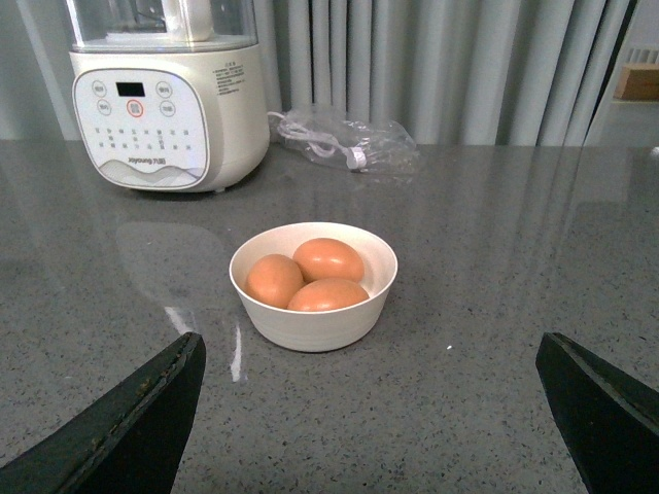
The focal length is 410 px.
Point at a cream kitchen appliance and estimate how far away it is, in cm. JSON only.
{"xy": [164, 104], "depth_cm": 42.9}
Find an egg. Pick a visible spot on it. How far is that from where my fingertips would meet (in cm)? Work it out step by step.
Where the fingertips would meet: at (362, 344), depth ≈ 10.0 cm
Egg: at (326, 258), depth ≈ 30.9 cm
Ahead = object depth - fingertip depth = 30.9 - 10.0 = 20.9 cm
Right of the fingertips ≈ -1.0 cm
Down from the fingertips ≈ -1.8 cm
Straight-line distance = √(ahead² + right² + down²) = √(20.9² + (-1.0)² + (-1.8)²) = 21.0 cm
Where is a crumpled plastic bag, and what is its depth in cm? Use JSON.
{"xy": [344, 138], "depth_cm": 62.8}
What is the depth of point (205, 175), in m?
0.468
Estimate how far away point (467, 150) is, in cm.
66.9
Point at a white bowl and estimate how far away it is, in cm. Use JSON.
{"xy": [314, 325], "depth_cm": 25.0}
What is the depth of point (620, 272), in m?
0.362
